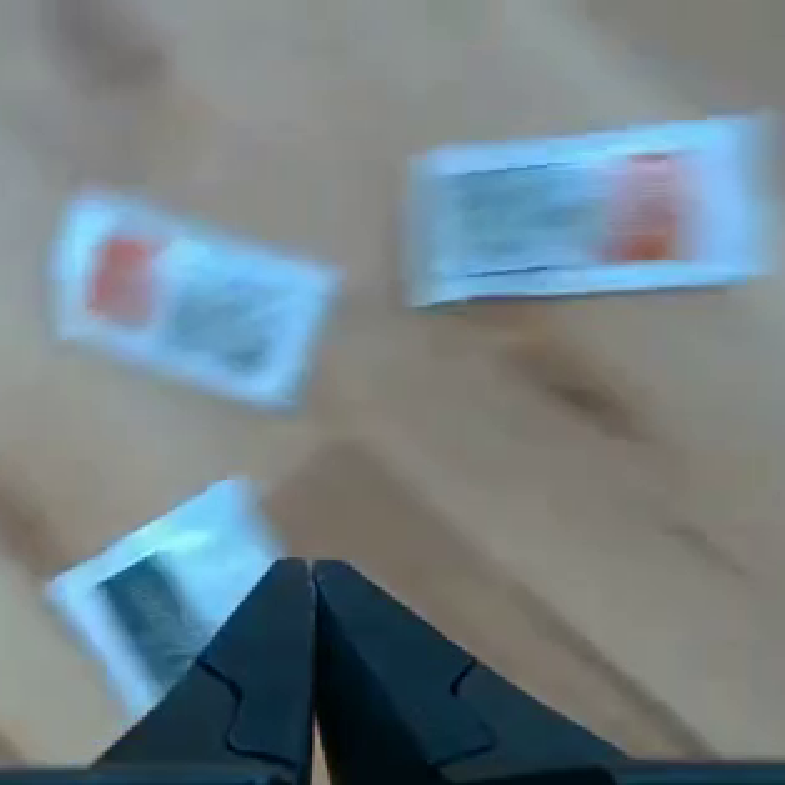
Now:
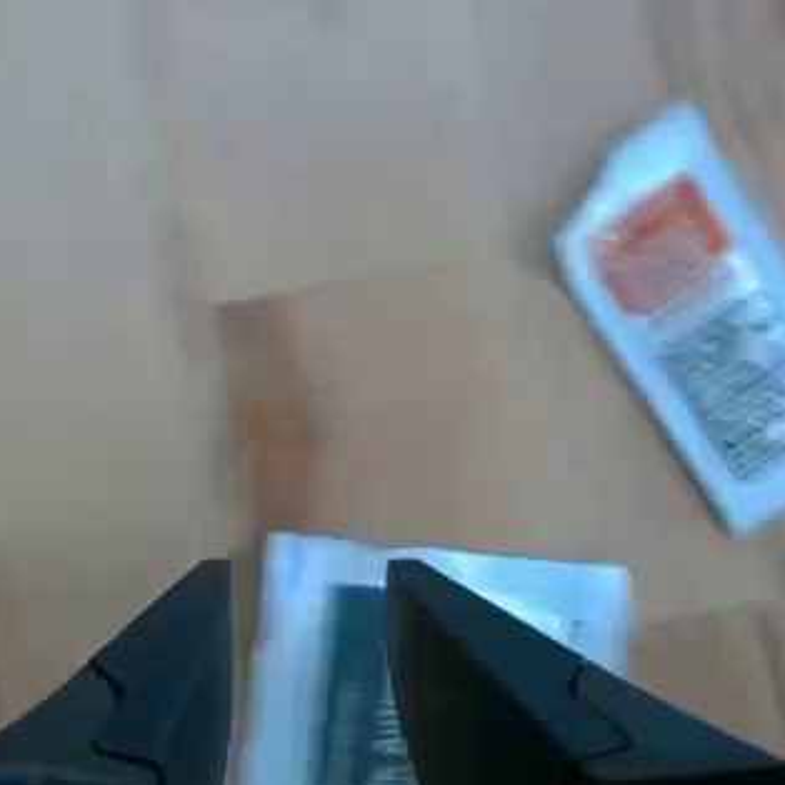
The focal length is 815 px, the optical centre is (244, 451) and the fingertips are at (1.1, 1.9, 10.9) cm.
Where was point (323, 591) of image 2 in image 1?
[97, 591]
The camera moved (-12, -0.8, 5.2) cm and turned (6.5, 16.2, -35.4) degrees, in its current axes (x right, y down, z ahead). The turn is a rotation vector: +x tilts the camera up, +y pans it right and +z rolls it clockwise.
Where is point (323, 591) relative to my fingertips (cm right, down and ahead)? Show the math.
Match in image 1: (97, 591)
Lens distortion: small
Corrected for the turn = (97, 591) rotated by (-6.5, -16.2, 35.4) degrees = (-246, 501)
Shift in x = -246 - 323 = -569 px
Pixels from centre = -246 - 244 = -490 px
Depth = (focal length * move right - pixels from centre * move ahead) / shift = (815 * (-12) - (-490) * 5.2) / (-569) = (-9780 - (-2548)) / (-569) = -7232 / (-569) = 12.7 cm
Right of the camera = (x - centre x) * depth / focal length = (323 - 244) * 12.7 / 815 = 1.2 cm
Down from the camera = (y - centre y) * depth / focal length = (591 - 451) * 12.7 / 815 = 2.2 cm
Offset = (right, down, depth) - fingertips = (1.2, 2.2, 12.7) - (1.1, 1.9, 10.9) = (0.1, 0.3, 1.8) cm
If I closed now, would that point be between the fingertips? no
